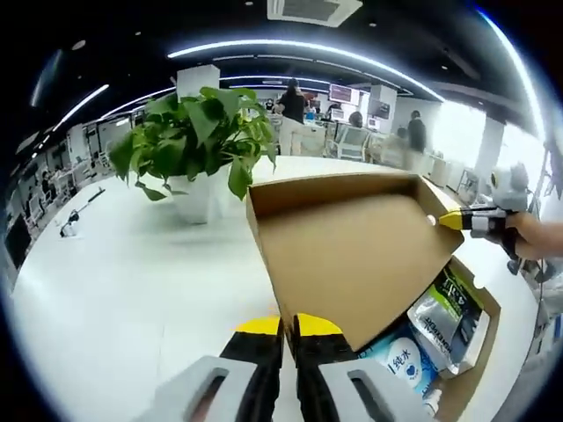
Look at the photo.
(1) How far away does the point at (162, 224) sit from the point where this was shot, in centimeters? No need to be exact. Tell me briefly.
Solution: The estimated depth of the point at (162, 224) from the camera is 38 centimeters.
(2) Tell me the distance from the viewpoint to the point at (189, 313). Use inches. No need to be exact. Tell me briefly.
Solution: The point at (189, 313) sits 9 inches from the camera.
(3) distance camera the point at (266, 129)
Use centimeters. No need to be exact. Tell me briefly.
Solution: The point at (266, 129) has a depth from the camera of 35 centimeters.
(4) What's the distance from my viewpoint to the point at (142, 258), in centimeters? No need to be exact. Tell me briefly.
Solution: The z-distance from the camera to the point at (142, 258) is 29 centimeters.
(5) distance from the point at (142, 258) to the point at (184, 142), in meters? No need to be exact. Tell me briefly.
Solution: The 3D distance between the point at (142, 258) and the point at (184, 142) comes to 0.24 meters.
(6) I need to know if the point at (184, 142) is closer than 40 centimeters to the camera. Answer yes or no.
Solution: yes
